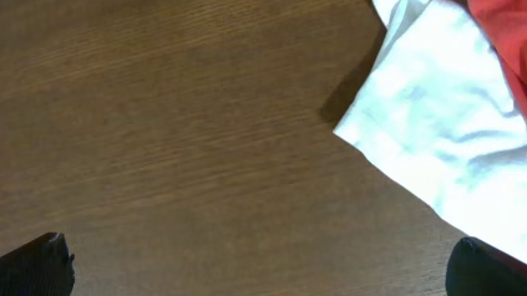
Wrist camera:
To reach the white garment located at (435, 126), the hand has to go right.
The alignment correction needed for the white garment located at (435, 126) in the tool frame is 101 mm to the right and 36 mm down.
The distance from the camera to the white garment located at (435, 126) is 234 mm.
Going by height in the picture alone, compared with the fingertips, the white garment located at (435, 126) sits higher.
